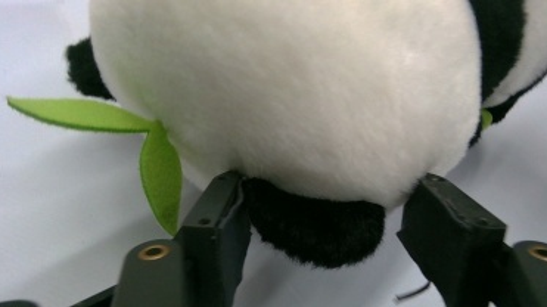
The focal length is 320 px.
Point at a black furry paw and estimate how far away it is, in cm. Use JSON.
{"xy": [326, 232], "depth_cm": 9.6}
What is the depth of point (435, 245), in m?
0.08
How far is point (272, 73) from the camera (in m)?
0.09
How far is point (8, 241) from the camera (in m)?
0.12
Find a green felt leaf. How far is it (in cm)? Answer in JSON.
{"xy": [161, 170], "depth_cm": 9.5}
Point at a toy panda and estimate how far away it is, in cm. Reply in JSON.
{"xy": [322, 95], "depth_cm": 8.7}
